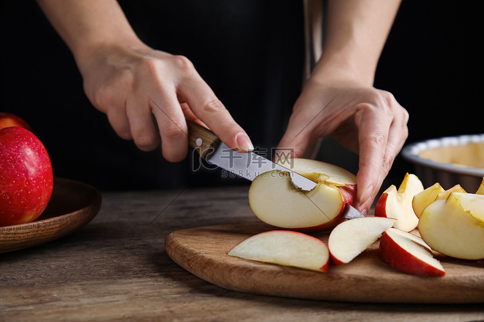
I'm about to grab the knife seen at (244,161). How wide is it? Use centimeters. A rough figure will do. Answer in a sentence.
The real-world width of the knife seen at (244,161) is close to 2 cm.
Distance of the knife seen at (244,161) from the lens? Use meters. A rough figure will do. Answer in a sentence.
The camera is separated from the knife seen at (244,161) by 0.50 m.
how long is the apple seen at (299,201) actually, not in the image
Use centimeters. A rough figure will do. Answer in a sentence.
At its longest, the apple seen at (299,201) measures roughly 8 cm.
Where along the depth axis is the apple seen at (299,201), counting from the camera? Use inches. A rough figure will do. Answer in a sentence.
The apple seen at (299,201) is at a depth of 19 in.
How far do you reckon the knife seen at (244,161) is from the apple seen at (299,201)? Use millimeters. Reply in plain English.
Straight-line distance, the knife seen at (244,161) to the apple seen at (299,201): 51 mm.
